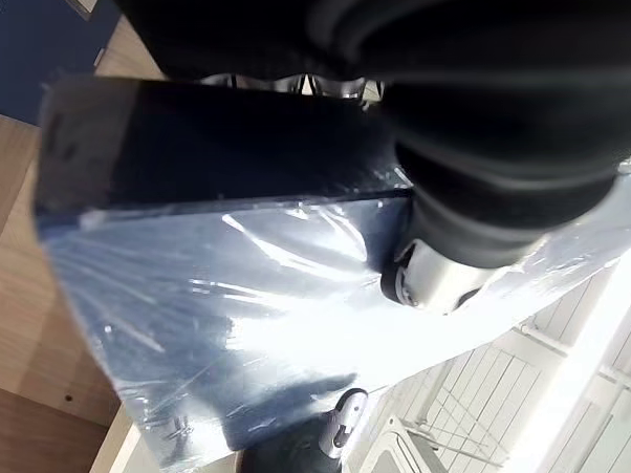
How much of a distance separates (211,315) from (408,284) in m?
0.057

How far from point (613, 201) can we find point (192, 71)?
0.156 meters

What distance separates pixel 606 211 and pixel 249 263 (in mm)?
147

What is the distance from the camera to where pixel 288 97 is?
0.291 feet

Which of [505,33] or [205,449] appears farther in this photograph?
[205,449]

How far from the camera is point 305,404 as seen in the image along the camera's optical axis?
0.622 ft

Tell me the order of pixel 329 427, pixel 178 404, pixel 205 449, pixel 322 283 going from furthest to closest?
pixel 329 427, pixel 205 449, pixel 178 404, pixel 322 283

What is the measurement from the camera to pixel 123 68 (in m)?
0.556

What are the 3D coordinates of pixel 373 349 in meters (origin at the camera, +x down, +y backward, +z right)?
(0.058, -0.164, 0.030)

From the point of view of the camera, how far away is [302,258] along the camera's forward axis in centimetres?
8.3

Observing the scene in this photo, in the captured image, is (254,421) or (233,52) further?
(254,421)

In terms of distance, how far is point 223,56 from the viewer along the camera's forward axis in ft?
0.201

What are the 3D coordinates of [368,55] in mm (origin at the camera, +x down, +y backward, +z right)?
(-29, -52, 9)

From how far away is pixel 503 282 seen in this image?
0.525ft

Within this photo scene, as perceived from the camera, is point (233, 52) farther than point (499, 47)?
Yes

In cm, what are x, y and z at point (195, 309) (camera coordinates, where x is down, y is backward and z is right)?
(1.9, -8.3, -3.1)

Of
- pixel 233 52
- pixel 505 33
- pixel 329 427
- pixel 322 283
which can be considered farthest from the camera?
pixel 329 427

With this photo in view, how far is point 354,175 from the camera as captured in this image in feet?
0.249

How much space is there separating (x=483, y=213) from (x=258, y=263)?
51mm

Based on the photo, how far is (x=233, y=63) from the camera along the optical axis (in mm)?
64

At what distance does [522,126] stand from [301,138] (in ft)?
0.158

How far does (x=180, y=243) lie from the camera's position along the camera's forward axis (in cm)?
6.4

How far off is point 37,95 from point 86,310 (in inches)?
23.32
